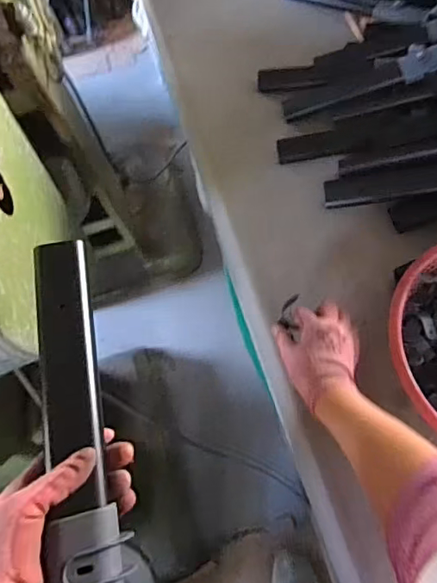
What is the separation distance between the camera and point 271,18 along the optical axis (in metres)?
1.02

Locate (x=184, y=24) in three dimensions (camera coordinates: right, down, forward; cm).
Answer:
(-7.2, -60.3, 102.2)

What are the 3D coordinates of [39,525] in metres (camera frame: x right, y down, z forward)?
(-0.127, 0.164, 0.430)

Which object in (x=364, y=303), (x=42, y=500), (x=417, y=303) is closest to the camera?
(x=42, y=500)

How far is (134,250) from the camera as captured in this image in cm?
153.5

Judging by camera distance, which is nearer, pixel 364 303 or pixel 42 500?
pixel 42 500

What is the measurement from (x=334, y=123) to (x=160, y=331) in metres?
0.98

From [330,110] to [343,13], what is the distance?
36.3 centimetres

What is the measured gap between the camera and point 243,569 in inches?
52.63

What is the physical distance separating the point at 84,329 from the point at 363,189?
0.51 metres

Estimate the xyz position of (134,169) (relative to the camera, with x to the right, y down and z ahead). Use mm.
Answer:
(-275, -444, 1697)

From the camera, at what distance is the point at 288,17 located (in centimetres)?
102.2

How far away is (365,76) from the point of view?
83.8 cm

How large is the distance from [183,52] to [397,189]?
0.57 m

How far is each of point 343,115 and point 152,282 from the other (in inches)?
36.29

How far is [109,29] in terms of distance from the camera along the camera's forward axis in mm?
2149

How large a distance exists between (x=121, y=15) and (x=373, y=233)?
1.93 m

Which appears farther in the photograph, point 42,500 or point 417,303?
point 417,303

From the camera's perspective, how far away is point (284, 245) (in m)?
0.78

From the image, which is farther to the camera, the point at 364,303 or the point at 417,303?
the point at 364,303

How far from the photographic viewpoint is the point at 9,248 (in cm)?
60.6

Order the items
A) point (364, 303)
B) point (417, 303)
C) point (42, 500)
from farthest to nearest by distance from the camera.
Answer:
point (364, 303) > point (417, 303) > point (42, 500)

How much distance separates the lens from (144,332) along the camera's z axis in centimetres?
162.0
